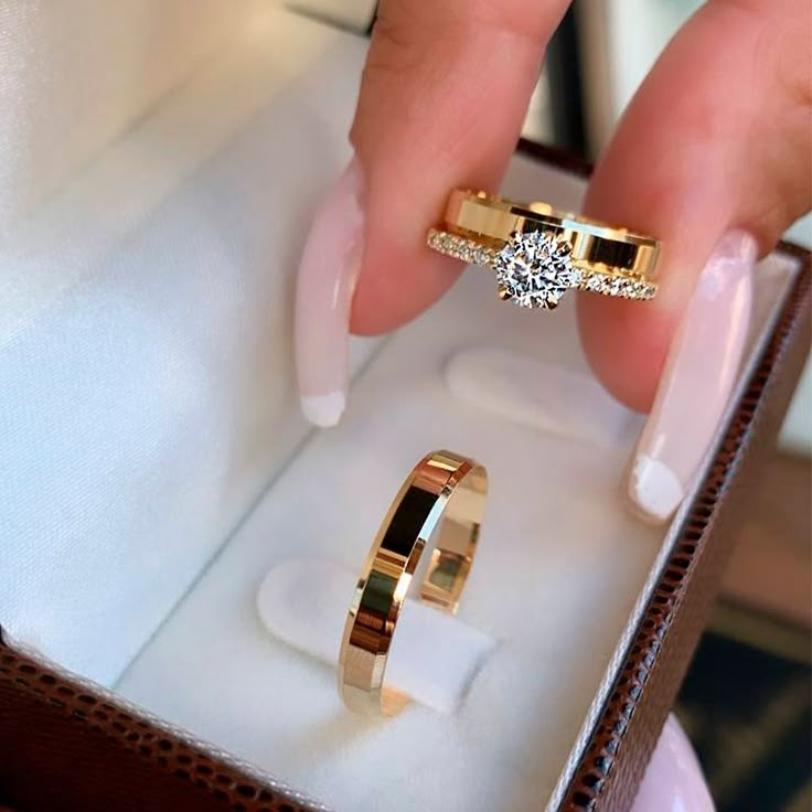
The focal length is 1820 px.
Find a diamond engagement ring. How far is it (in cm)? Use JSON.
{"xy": [544, 249], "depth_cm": 14.6}
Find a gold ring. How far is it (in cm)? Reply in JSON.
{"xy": [396, 564], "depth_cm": 13.6}
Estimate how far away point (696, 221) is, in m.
0.155
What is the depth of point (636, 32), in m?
0.196
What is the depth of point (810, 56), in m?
0.152
